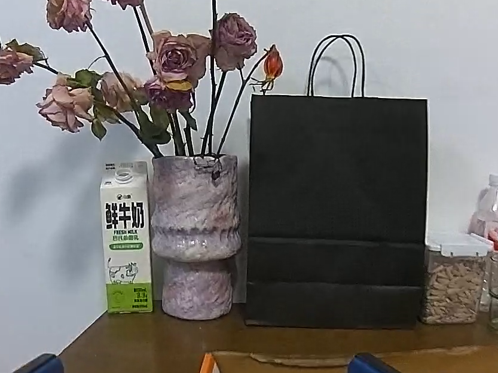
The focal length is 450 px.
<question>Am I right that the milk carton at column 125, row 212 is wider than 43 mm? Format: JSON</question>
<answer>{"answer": true}</answer>
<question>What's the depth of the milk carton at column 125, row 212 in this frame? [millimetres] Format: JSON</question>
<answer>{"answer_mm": 669}</answer>
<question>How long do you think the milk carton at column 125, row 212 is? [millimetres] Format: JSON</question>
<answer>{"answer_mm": 233}</answer>
